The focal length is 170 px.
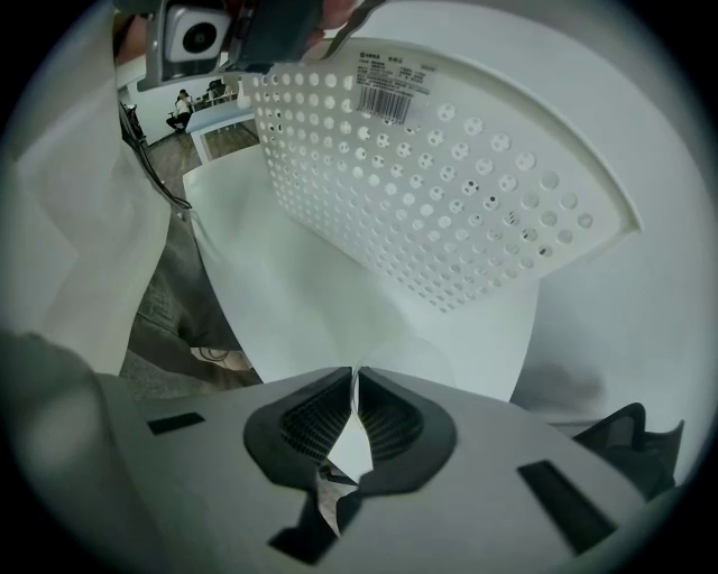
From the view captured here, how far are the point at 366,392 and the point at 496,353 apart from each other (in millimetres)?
237

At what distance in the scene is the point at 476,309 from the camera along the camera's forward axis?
21.6cm

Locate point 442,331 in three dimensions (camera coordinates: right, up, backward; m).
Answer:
(0.113, -0.063, -0.203)

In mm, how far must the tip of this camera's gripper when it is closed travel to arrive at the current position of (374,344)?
89

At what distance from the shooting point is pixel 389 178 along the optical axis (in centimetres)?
11.1

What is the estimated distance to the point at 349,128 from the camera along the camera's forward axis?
0.310 ft

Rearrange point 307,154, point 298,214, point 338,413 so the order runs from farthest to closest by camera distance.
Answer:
point 298,214, point 307,154, point 338,413

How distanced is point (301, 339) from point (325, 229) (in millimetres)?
137

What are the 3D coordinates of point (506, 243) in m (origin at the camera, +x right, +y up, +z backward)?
(0.101, 0.026, -0.090)

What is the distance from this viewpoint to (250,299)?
18.6cm

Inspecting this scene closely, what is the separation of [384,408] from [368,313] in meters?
0.129

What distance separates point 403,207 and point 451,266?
65 millimetres

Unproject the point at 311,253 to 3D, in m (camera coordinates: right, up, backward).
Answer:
(-0.060, 0.039, -0.218)

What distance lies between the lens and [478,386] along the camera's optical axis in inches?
7.36

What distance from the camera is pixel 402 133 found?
3.19 inches

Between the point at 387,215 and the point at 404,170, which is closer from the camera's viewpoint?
the point at 404,170

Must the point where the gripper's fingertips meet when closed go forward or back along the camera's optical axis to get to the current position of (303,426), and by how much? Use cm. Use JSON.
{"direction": "back", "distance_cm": 4.9}

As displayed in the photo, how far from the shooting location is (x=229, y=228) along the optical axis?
216mm

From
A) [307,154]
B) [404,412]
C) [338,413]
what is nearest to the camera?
[404,412]

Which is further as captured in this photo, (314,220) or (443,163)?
(314,220)

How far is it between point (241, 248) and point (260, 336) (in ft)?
0.416

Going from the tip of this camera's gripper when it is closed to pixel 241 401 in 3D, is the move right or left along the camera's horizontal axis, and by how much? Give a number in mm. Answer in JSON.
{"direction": "left", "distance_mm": 41}

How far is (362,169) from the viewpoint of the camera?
0.117 meters

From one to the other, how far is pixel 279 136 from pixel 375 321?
9.07 inches

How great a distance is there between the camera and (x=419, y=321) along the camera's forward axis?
0.203m

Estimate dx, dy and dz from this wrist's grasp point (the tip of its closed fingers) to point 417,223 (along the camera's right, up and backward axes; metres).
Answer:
(0.056, 0.101, -0.020)

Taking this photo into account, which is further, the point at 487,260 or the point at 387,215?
the point at 387,215
